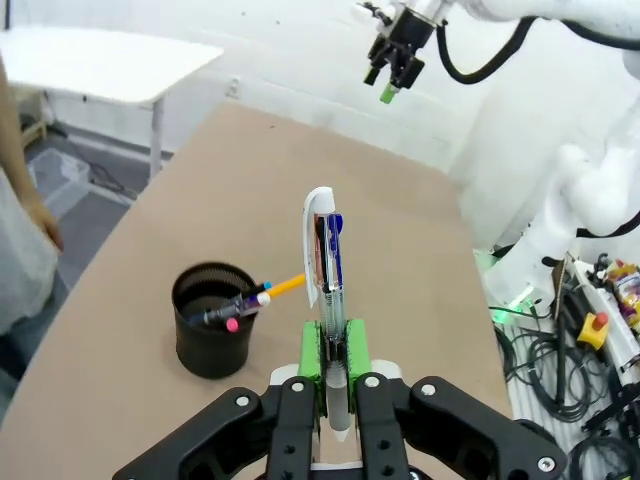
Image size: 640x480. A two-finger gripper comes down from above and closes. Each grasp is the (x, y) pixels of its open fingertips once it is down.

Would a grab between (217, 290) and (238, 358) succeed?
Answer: Yes

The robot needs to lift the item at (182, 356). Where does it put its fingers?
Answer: [[233, 285], [248, 354]]

